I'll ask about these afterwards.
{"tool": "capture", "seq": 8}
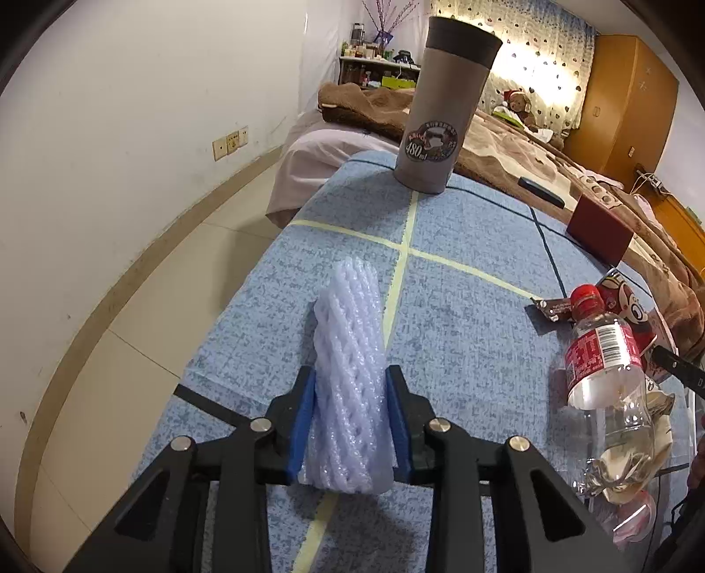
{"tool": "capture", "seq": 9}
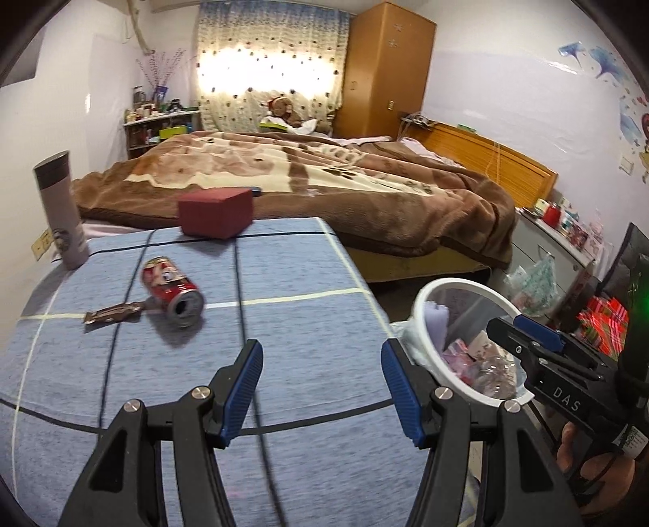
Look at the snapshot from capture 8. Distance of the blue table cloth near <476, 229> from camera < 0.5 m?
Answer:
Yes
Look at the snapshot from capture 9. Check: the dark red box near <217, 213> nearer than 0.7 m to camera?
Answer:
Yes
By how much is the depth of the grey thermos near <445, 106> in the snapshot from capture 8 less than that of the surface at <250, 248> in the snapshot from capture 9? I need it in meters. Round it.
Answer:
0.18 m
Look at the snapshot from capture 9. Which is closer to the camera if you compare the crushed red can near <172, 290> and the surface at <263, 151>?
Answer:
The crushed red can near <172, 290>
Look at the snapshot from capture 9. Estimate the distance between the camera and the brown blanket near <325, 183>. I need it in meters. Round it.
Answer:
0.84 m
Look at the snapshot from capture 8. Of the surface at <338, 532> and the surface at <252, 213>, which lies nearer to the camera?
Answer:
The surface at <338, 532>
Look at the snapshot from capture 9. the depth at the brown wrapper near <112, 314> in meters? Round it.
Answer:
0.23 m
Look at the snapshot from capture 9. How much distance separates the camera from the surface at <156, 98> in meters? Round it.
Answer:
1.52 m
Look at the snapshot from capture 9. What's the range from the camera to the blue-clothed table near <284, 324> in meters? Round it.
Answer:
0.27 m
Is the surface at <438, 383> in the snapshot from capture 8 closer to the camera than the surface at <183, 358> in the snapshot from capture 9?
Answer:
Yes
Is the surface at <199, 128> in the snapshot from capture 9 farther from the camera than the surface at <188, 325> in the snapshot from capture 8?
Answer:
Yes
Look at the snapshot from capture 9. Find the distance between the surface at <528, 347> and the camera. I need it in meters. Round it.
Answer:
0.12 m
